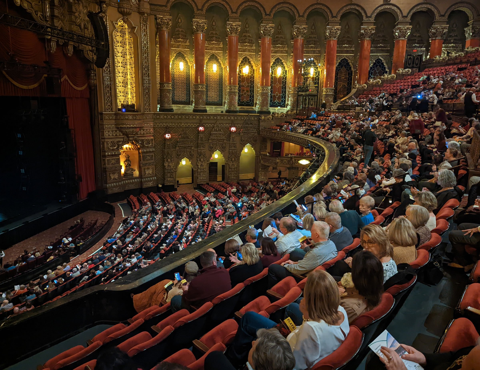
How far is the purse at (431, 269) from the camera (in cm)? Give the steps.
Edges: (432, 255), (431, 285)
True span ≈ 30.9 cm
Span in pixels = sqrt((432 - 431)^2 + (285 - 255)^2) = 30 px
Focal length ≈ 360 px
Depth = focal length * true span / span in pixels = 360 * 30.9 / 30 = 370.8 cm
